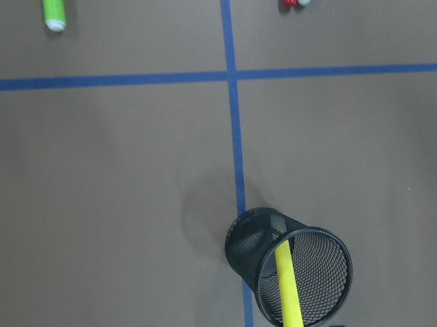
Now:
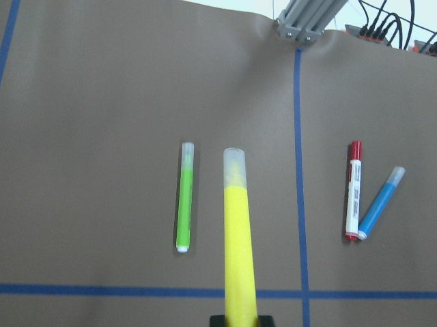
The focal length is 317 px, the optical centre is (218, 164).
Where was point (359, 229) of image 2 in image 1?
out of view
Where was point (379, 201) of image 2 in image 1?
out of view
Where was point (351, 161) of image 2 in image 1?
out of view
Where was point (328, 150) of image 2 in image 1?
out of view
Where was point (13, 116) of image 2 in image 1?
out of view
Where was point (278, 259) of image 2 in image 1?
[193, 34]
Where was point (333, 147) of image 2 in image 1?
out of view
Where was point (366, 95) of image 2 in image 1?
out of view
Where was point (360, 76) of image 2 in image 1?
out of view
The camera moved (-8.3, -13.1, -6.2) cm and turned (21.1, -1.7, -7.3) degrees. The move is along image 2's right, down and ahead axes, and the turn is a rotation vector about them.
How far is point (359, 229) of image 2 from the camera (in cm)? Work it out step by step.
Same point in image 1: out of view, so can't triangulate
Depth ≈ 44.2 cm
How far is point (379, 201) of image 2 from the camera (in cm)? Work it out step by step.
Same point in image 1: out of view, so can't triangulate
Depth ≈ 45.8 cm
